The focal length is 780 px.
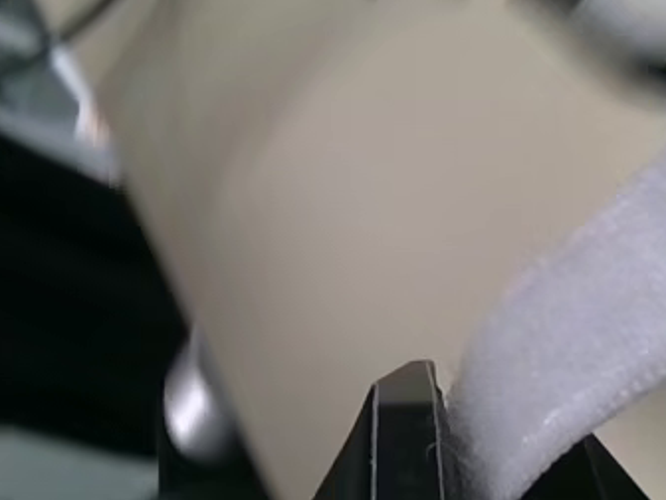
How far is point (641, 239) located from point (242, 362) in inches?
5.52

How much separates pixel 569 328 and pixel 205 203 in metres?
0.168

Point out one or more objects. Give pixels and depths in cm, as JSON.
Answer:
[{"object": "white strap", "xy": [651, 300], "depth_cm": 6.6}]

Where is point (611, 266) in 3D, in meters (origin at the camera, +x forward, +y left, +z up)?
(0.070, -0.026, -0.002)

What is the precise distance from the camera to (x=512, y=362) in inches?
2.83

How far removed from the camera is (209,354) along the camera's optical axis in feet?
0.684

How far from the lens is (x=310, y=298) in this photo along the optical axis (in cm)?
18.4

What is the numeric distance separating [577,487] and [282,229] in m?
0.139

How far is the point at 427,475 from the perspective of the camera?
0.066m

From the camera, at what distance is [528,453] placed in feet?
0.218

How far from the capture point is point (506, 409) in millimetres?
70

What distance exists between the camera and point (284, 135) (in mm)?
205

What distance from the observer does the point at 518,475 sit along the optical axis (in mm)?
66

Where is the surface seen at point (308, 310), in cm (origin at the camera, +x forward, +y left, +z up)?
(18.4, 0.6, -1.5)
